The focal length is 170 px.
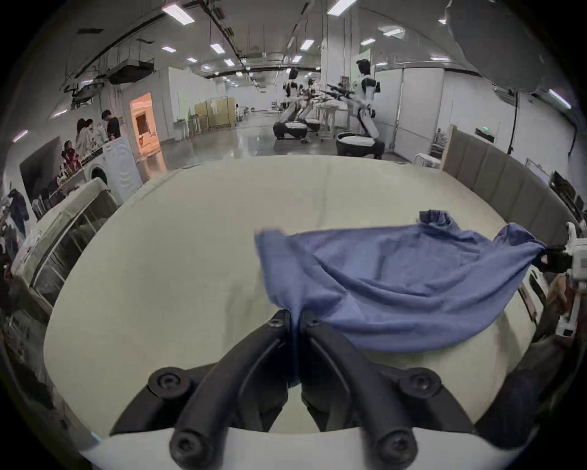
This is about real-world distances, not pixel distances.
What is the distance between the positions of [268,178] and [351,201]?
0.315 meters

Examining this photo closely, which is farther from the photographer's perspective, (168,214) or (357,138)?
(357,138)

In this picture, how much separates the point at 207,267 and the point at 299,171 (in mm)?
526

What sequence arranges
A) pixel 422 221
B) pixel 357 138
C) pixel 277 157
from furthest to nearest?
1. pixel 357 138
2. pixel 277 157
3. pixel 422 221

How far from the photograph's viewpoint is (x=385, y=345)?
156 mm

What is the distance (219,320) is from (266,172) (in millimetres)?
592

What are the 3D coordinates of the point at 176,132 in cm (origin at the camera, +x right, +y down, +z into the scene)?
(-420.2, -370.8, 455.2)

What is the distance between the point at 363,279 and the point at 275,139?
13.232 feet

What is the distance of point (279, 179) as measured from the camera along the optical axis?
0.617 m

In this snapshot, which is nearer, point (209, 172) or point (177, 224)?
point (177, 224)

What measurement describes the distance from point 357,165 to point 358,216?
0.482m

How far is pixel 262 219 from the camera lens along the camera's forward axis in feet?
1.412

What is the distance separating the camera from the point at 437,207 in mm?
514

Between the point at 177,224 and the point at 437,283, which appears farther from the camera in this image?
the point at 177,224

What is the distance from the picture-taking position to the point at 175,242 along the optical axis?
36.9 cm

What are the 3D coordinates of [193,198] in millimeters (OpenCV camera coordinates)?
(-349, -130, 534)

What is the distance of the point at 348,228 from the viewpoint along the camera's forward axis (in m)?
0.404

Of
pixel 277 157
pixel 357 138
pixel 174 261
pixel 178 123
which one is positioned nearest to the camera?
pixel 174 261

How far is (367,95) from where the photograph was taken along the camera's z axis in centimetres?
163.9

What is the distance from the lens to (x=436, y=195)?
0.589 m

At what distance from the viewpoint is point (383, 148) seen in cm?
214.5

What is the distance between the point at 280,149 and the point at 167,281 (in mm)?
3040

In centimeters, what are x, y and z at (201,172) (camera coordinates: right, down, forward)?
(-44.6, -30.6, 73.0)
